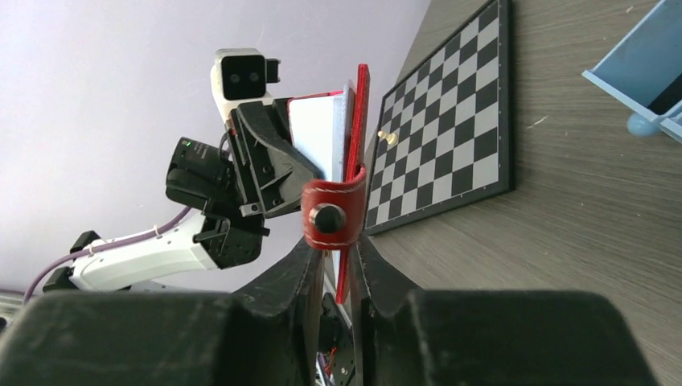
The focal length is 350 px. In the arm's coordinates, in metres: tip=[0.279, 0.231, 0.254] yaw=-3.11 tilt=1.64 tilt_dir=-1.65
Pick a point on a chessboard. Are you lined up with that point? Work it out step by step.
Chessboard: at (441, 162)
Where the gripper would land if lowered vertically: (647, 351)
Error right in the picture ≈ -0.084 m
Error up in the picture ≈ 0.278 m
Picture right, in the arm's axes = (cos(yaw), sin(yaw)) = (cos(-3.11), sin(-3.11)) = (-1.000, -0.032)
Picture up, in the arm's axes = (-sin(yaw), cos(yaw)) = (0.032, -1.000)
Move = error right × picture right + error up × picture up = -0.084 × (-1.000, -0.032) + 0.278 × (0.032, -1.000) = (0.093, -0.275) m
Goal = tip + move = (0.279, 0.231) + (0.093, -0.275) = (0.372, -0.044) m
Length of the move = √(0.093² + (-0.275)²) = 0.290 m
Lined up (within 0.02 m)? 0.290 ≥ 0.02, so no
